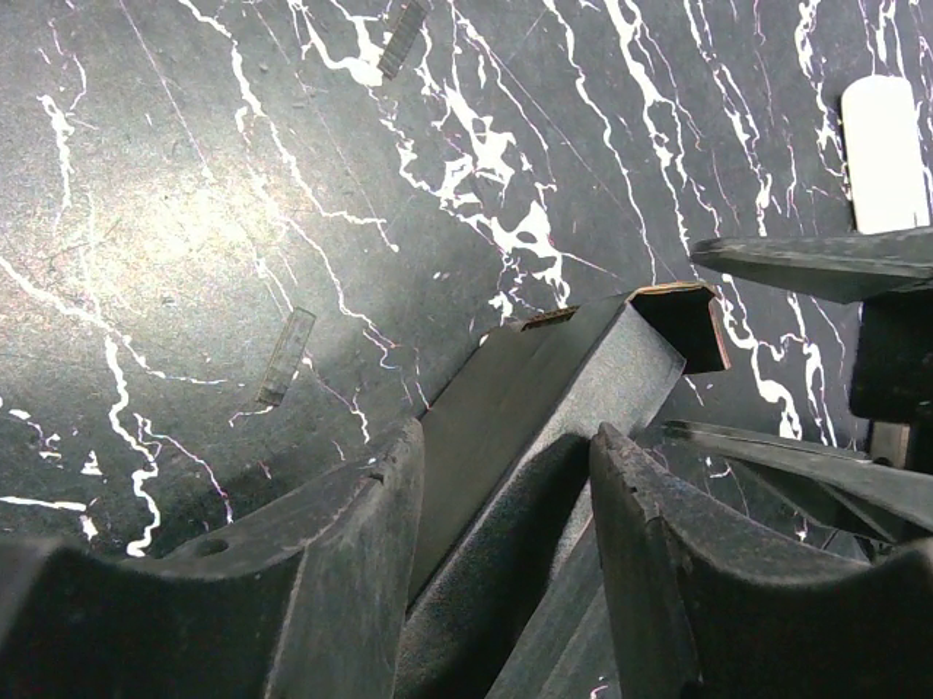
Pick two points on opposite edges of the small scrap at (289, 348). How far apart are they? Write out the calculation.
Real size ≈ 3.0 cm
Edge pixels: (268, 404), (304, 310)
Size in the image = sqrt((304 - 268)^2 + (404 - 310)^2) = 101 px
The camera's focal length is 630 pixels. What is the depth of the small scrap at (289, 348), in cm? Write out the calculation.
Depth = focal length * real size / size in the image = 630 * 3.0 / 101 = 18.7 cm
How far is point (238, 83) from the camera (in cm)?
18.2
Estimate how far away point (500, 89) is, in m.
0.24
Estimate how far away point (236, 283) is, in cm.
18.0
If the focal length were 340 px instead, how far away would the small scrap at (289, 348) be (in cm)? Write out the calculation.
Depth = focal length * real size / size in the image = 340 * 3.0 / 101 = 10.1 cm
